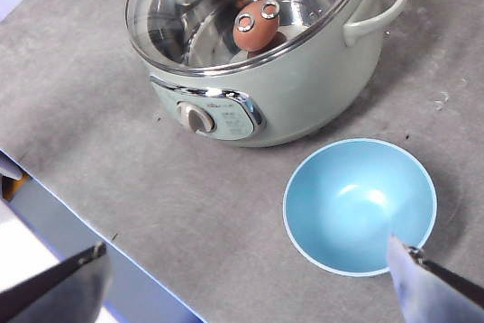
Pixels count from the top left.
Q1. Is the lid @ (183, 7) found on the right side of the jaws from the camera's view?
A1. No.

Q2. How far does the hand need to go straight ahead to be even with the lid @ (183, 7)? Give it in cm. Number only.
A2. 37.6

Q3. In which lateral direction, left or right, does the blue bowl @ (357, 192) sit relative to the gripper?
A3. right

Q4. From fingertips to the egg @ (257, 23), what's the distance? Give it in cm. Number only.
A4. 33.9

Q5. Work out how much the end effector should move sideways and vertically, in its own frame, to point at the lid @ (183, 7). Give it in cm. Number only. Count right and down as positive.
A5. (-7.7, -8.3)

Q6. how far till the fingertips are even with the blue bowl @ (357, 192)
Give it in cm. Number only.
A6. 23.1

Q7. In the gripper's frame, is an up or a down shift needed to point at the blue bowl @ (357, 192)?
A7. down

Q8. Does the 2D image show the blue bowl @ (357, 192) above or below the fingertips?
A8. Above.

